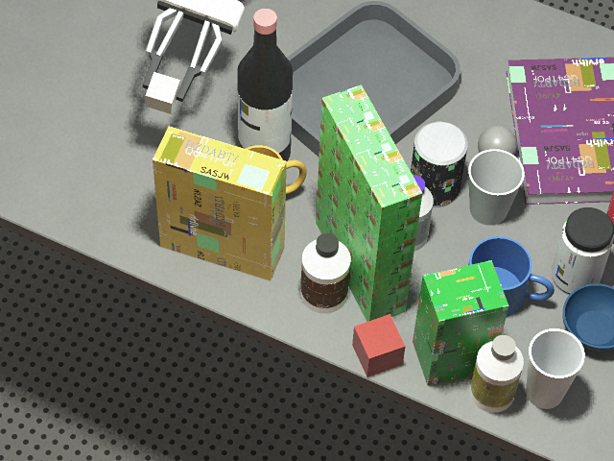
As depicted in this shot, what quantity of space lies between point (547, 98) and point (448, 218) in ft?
0.815

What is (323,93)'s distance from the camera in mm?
2530

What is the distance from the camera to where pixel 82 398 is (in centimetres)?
292.4

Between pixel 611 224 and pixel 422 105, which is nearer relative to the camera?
pixel 611 224

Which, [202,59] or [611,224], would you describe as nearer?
[611,224]

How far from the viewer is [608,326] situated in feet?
7.634

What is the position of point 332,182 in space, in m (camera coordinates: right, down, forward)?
(0.034, -0.063, 2.254)

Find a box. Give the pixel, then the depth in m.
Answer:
[458,320], 2.140 m

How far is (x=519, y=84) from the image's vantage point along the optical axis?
2.518 m

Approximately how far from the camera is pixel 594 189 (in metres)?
2.419

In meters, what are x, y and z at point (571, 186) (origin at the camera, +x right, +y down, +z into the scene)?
(0.376, -0.062, 2.421)

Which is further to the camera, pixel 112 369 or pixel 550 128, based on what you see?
pixel 112 369

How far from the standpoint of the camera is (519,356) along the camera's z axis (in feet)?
7.178

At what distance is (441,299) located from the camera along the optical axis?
2145 millimetres

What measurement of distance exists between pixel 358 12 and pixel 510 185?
1.260 feet

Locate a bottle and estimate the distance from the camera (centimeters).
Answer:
(325, 274), 225.2 centimeters

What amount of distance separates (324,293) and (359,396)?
68.7cm

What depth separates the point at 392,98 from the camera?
252.8 cm

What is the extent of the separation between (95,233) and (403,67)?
53.4 centimetres
